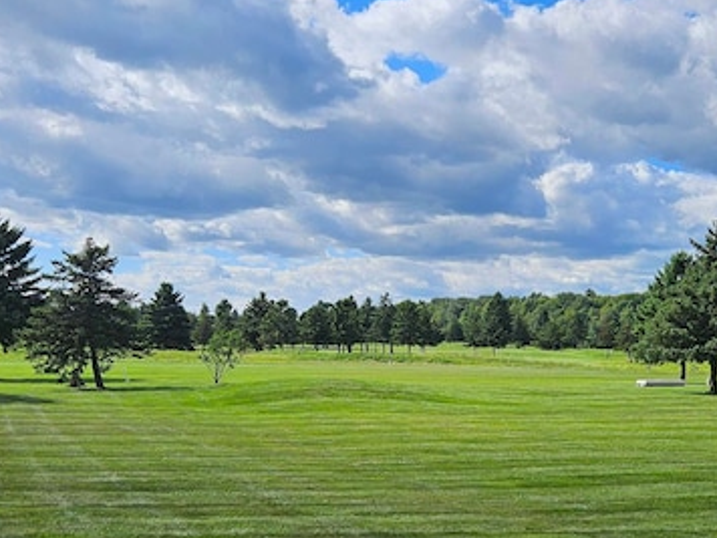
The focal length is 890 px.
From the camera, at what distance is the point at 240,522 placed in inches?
459

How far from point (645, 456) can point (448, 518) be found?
28.0 feet

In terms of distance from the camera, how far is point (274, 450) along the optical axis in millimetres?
20957

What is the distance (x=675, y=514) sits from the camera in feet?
40.7

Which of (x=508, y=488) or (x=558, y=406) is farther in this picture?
(x=558, y=406)

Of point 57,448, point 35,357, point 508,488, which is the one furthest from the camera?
point 35,357

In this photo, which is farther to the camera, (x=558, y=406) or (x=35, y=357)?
(x=35, y=357)

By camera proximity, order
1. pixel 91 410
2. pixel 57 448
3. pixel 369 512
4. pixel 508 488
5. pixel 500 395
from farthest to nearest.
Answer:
pixel 500 395, pixel 91 410, pixel 57 448, pixel 508 488, pixel 369 512

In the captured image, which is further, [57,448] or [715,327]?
[715,327]

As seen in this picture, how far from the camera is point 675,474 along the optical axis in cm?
1629

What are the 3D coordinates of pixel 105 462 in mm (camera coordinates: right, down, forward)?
(-5153, 3969, 18230)

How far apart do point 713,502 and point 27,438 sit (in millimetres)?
17179

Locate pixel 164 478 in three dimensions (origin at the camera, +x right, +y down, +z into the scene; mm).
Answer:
(-3460, 3755, 15871)

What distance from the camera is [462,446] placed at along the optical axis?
21384 millimetres

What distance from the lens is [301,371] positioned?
75754mm

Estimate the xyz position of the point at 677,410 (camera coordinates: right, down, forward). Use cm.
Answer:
(1255, 555, 3411)

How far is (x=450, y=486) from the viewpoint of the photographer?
1517 cm

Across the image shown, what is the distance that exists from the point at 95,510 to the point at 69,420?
18154 millimetres

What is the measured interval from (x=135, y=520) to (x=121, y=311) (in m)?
44.3

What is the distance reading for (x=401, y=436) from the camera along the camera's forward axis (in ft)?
78.0

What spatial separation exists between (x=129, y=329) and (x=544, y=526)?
149 feet

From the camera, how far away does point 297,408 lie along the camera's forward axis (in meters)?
36.0

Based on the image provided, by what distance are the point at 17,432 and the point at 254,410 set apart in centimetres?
1194
